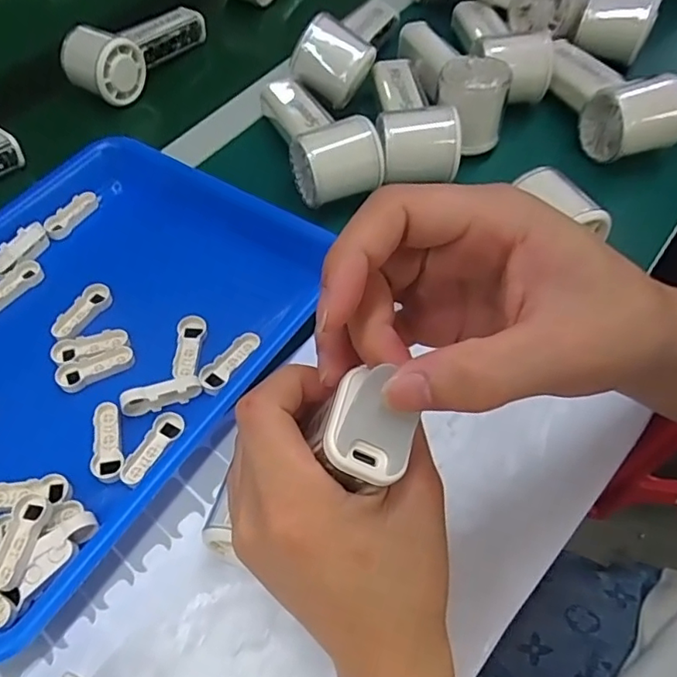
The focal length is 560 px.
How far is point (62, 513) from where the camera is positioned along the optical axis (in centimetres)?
29.7

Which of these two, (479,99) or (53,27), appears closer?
(479,99)

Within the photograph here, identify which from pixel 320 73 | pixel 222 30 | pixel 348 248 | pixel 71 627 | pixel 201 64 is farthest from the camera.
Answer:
pixel 222 30

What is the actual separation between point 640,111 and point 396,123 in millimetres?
195

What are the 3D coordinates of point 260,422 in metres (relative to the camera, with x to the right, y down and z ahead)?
(-0.027, 0.028, 0.184)

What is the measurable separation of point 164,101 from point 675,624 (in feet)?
2.08

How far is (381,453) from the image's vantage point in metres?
0.18

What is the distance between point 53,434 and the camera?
33.6 centimetres

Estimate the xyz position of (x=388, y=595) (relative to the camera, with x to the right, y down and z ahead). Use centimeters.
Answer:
(1.7, 8.9, 19.0)

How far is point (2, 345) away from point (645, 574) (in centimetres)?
50.9

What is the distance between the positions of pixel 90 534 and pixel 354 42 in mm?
443

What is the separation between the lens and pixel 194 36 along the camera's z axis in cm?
58.8

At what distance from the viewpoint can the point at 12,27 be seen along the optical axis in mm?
775

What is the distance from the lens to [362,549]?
18.7 centimetres

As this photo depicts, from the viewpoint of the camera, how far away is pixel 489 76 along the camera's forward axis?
48.8cm

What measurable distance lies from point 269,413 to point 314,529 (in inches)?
1.61

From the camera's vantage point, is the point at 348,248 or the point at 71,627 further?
the point at 71,627

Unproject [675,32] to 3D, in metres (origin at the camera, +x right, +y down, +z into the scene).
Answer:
(0.344, -0.315, 0.639)

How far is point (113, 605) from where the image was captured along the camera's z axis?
0.28m

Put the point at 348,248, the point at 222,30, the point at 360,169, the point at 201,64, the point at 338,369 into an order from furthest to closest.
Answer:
the point at 222,30 > the point at 201,64 > the point at 360,169 > the point at 338,369 > the point at 348,248

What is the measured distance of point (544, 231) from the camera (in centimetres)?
18.5

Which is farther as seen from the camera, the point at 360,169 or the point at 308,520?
the point at 360,169

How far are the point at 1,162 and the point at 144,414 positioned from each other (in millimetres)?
290
